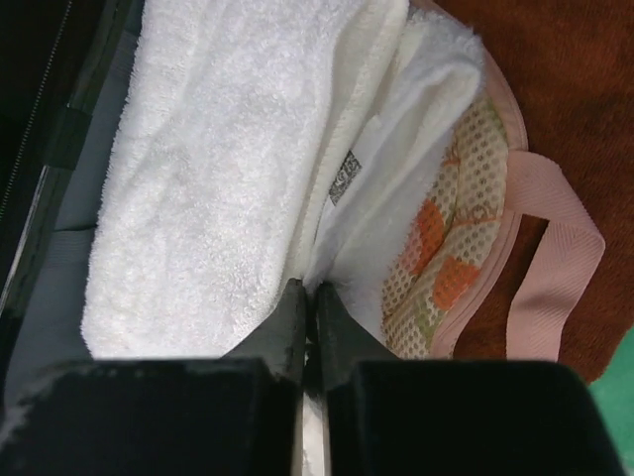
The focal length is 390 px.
[INFO] Distance (the folded white towel @ column 198, row 169, the spot at pixel column 364, row 132): 8cm
[INFO] Distance (the spot at pixel column 356, row 344, the spot at pixel column 308, row 154): 7cm
[INFO] Distance (the spot at pixel column 319, row 249, the spot at pixel column 264, row 198): 4cm
[INFO] Distance (the spot at pixel column 182, row 306, the spot at pixel column 509, row 40): 18cm
